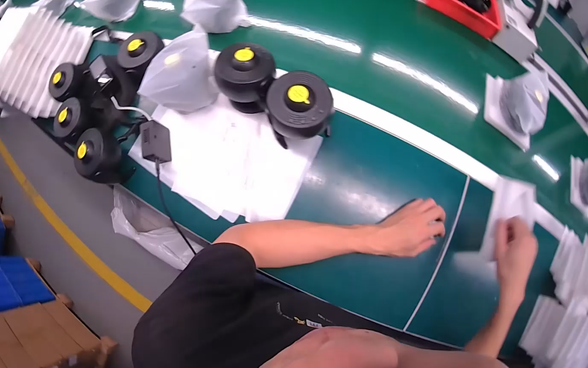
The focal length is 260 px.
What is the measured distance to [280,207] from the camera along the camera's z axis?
1.622 feet

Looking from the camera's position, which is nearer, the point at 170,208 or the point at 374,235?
the point at 374,235

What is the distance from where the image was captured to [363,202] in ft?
1.604

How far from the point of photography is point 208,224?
1.633 ft

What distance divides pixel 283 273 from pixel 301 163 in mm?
208

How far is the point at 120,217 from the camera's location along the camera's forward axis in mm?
932

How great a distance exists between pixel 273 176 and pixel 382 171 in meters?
0.211

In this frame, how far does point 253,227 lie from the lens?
1.387 ft

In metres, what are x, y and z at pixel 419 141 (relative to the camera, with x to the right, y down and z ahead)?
(0.258, -0.081, 0.482)

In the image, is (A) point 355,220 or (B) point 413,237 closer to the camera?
(B) point 413,237

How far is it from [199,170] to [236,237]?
182 millimetres

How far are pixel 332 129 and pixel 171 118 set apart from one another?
35.2 cm

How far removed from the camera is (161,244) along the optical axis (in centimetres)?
94.2

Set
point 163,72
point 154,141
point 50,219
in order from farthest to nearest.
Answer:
point 50,219
point 154,141
point 163,72

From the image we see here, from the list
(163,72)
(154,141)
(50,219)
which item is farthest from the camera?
(50,219)

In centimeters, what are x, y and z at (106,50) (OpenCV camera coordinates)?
(-58.1, -42.4, 59.2)

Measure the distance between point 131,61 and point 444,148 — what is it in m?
0.686

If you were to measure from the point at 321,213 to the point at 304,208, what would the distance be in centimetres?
3.4

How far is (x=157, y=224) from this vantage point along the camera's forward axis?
1069 mm

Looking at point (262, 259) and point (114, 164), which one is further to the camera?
point (114, 164)

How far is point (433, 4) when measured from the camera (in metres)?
0.540

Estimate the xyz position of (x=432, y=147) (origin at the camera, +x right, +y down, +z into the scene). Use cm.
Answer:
(28.8, -6.9, 48.1)

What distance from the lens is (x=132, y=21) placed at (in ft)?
2.052
